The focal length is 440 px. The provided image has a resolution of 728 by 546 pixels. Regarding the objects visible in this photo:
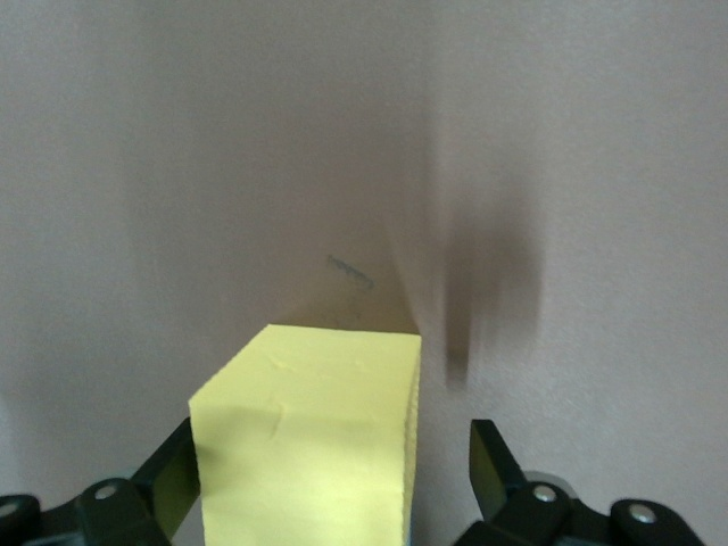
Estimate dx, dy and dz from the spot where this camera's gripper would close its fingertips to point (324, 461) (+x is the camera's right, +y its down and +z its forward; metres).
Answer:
(-0.001, -0.012, -0.044)

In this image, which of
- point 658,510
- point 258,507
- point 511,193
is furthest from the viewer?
point 511,193

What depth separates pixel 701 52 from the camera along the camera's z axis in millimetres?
131

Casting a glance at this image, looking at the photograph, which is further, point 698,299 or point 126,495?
point 698,299

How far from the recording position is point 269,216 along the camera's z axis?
0.17 metres

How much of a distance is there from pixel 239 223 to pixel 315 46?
0.07m

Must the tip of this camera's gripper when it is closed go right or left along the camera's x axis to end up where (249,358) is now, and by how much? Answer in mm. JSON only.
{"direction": "left", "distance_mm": 30}

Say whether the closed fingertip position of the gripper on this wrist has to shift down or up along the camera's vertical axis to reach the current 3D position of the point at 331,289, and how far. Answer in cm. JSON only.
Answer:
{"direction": "up", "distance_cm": 5.8}

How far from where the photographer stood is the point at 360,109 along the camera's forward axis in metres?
0.15

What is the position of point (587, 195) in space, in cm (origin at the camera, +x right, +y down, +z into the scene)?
(7.4, -2.8, 14.7)

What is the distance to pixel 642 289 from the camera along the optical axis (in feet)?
0.50

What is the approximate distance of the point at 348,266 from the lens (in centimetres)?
16.8

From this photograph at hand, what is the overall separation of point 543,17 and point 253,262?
130 millimetres

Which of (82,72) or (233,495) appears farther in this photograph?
(82,72)

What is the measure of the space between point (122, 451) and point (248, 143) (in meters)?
0.16

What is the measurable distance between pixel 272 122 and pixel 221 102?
0.02 metres

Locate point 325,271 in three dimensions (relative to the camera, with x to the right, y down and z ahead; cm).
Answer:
(-1.6, -0.3, 17.0)

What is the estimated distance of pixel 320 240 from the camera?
0.548ft

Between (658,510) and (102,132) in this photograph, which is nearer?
(658,510)

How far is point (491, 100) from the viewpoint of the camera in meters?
0.14

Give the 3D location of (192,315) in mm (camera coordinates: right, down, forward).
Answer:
(-74, 16, 185)

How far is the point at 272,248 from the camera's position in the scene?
171mm

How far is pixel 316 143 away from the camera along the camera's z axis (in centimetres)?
15.8

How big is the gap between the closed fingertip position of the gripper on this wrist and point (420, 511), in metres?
0.06

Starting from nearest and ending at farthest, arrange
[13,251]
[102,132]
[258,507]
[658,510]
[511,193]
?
[658,510] → [258,507] → [511,193] → [102,132] → [13,251]

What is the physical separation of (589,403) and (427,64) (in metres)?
0.14

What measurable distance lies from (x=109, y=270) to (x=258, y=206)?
2.95 inches
